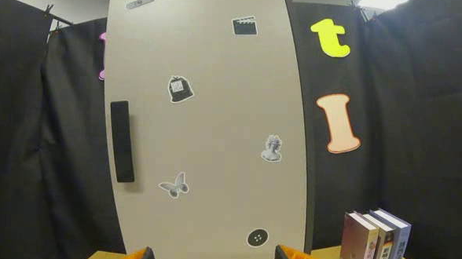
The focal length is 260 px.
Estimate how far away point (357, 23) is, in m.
1.157
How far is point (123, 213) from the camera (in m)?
0.419
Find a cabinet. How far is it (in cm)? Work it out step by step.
Location: (206, 133)
Edge pixels: (108, 140), (306, 122)
Size in the image = √((306 - 108)² + (140 - 122)²) = 199 px
Real size ≈ 34.0 cm
Distance from the camera = focal length × real size / size in the image = 260 × 34.0 / 199 = 44.4 cm
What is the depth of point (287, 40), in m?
0.430
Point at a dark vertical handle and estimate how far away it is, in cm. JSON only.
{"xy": [122, 141], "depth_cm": 40.3}
